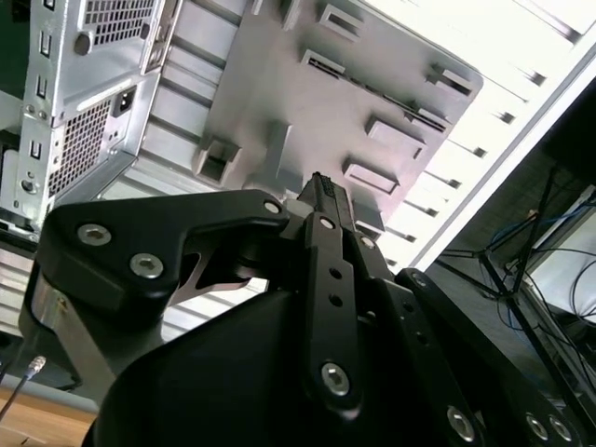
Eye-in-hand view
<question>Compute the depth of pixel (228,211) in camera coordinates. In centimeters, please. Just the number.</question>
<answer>10.6</answer>
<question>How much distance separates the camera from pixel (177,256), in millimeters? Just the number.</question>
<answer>82</answer>
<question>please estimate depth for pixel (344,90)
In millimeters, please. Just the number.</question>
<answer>336</answer>
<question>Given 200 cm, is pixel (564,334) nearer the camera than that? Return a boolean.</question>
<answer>True</answer>
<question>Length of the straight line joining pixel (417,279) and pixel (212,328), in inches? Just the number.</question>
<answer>2.9</answer>
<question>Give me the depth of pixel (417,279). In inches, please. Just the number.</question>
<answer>4.8</answer>
